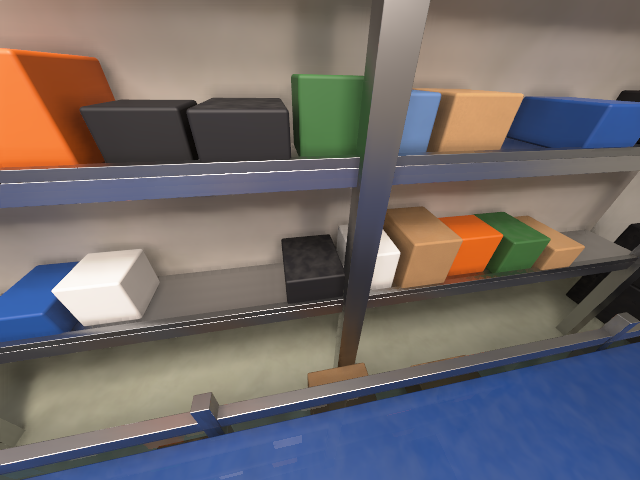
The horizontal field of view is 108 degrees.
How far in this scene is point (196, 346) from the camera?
1557mm

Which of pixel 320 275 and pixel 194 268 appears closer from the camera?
pixel 320 275

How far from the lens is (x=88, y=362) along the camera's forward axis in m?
1.46

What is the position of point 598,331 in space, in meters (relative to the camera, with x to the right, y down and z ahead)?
(0.913, 0.300, 0.763)

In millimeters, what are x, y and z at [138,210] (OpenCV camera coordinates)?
(-732, -119, 939)

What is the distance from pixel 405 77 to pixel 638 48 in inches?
49.06

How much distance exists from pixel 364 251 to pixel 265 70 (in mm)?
687

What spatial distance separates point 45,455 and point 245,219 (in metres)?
0.82

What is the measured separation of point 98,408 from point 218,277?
40.18 inches

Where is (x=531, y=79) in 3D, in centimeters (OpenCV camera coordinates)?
(85.4, -64.8, 94.1)

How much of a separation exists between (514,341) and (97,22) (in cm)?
256.5

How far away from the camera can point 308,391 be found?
0.60 m

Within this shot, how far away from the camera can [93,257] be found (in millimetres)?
929

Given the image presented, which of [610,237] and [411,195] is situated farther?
[610,237]

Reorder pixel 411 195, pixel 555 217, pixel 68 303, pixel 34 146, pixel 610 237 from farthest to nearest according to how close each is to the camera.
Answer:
pixel 610 237
pixel 555 217
pixel 411 195
pixel 68 303
pixel 34 146

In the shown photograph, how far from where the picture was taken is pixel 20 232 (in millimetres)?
901

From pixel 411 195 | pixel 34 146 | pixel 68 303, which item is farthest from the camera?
pixel 411 195

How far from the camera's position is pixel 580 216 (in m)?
1.49

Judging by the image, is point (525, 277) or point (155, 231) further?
point (525, 277)

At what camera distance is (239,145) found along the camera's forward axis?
1.932 ft

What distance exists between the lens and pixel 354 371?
121.9cm

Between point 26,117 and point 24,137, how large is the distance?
0.156 ft

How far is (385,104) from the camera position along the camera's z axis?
565 mm
